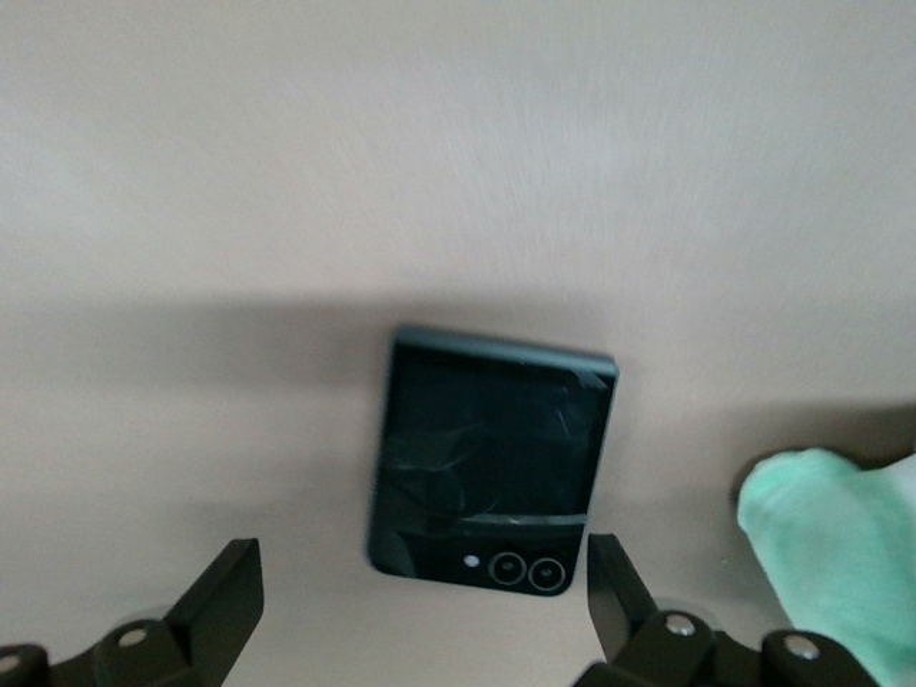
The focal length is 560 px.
side shift to align with the green plush toy located at (x=837, y=551) = 10.8 cm right
depth at the green plush toy located at (x=837, y=551) = 14.1 cm
